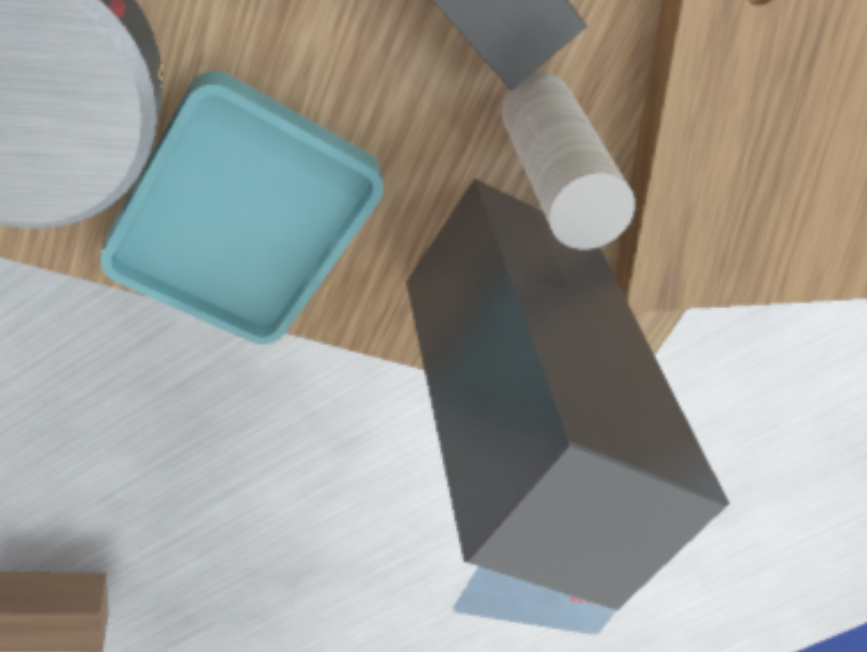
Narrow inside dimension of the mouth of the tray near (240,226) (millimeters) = 67
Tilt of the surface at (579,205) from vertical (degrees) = 90
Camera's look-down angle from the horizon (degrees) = 53
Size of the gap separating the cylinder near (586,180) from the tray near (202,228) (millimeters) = 45
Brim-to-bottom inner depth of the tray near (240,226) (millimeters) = 8
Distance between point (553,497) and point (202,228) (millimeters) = 168
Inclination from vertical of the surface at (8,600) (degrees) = 1
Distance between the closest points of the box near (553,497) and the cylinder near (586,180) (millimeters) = 20
